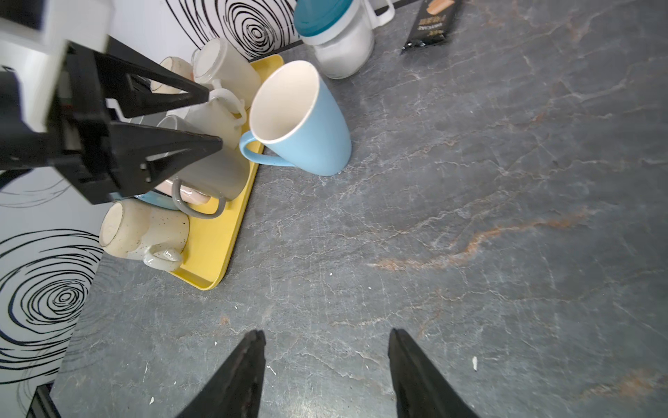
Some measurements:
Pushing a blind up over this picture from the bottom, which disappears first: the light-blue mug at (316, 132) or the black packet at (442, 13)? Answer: The light-blue mug.
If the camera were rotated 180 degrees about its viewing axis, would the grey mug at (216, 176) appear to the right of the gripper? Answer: Yes.
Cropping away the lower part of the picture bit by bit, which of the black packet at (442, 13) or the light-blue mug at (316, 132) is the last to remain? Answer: The black packet.
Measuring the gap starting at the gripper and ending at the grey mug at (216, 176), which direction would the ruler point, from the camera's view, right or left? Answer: Left.
